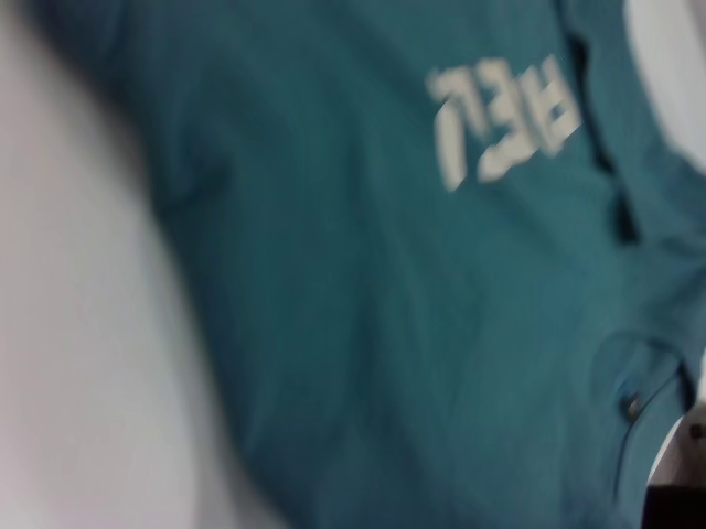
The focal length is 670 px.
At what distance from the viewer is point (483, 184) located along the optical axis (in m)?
0.300

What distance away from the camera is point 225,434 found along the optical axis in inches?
7.11

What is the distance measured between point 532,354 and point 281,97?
158 millimetres

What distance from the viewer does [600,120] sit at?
1.350ft

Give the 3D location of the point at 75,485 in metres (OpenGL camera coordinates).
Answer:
(-0.059, -0.048, -0.149)

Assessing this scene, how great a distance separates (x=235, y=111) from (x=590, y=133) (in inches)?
10.58

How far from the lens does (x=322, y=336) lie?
0.209 m

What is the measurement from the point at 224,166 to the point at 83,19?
51 mm

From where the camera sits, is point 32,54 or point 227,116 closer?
point 32,54

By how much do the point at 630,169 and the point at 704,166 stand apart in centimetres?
21.9

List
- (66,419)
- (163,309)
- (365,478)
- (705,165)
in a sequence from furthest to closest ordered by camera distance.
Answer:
(705,165) > (365,478) > (163,309) > (66,419)

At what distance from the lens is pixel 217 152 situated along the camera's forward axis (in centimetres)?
19.3

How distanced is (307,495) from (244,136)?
0.107m

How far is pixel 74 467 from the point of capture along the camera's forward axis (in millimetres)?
150

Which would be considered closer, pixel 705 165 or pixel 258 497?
pixel 258 497

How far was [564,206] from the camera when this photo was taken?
34.9 centimetres

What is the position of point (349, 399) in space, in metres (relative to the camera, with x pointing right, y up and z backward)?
(0.001, -0.041, -0.210)

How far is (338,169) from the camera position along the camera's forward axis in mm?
230

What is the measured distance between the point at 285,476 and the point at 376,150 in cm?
11.9

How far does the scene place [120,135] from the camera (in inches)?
7.08

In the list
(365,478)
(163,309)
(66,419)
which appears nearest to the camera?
(66,419)

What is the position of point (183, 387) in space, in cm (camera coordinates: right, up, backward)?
(-4.2, -3.1, -17.5)
